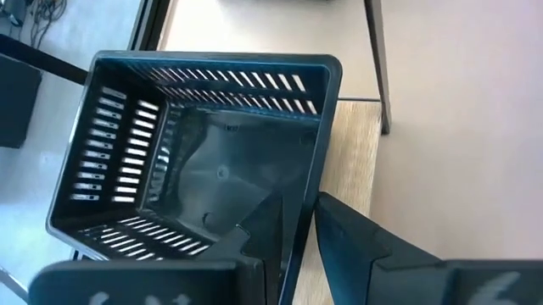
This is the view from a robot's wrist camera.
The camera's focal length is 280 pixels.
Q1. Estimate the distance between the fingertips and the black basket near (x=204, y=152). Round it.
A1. Approximately 9 centimeters.

